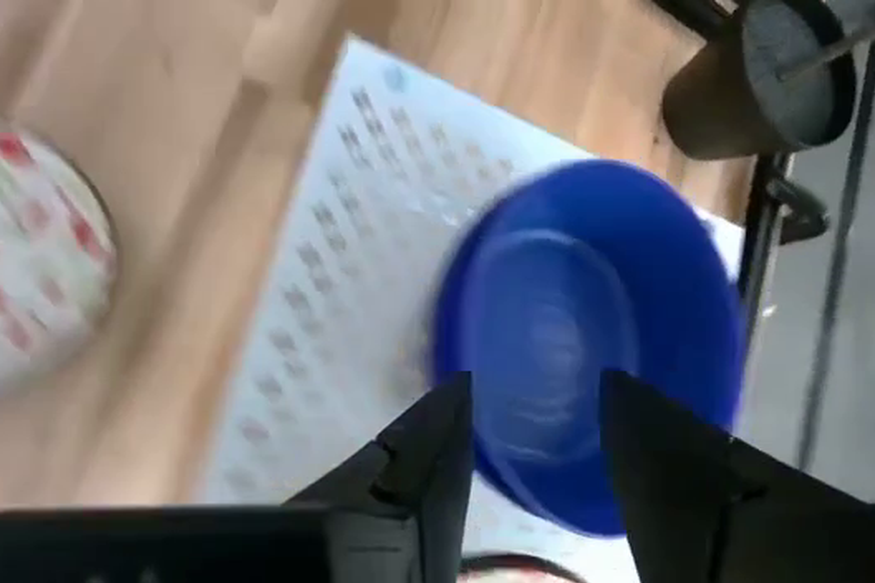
Input: In this wrist-cam shot, is the white perforated rack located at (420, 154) on the left or the right side of the fingers? Tell me briefly.
Output: Going by the photo, left.
Input: Report fingertip-to-floral mini bowl located at (33, 250) range. A rough figure will do. Tell me briefly.
Output: About 29 centimetres from the floral mini bowl located at (33, 250).
Input: in the cam frame, jaws up or down toward the white perforated rack
Tell me briefly.
Output: In the picture, up.
Input: Lateral offset, tool tip to the blue bowl located at (585, 290)? A rough figure will do. Tell me briefly.
Output: Probably 3 centimetres to the right.
Input: Robot self-check: advance 22 centimetres in gripper direction; still short of the white perforated rack? Write 1 for yes and 0 for no.
Output: 0
Input: What distance along the pointing axis separates the jaws from the blue bowl located at (585, 290)? A rough figure will do. Tell me briefly.
Output: Roughly 12 centimetres ahead of the tips.
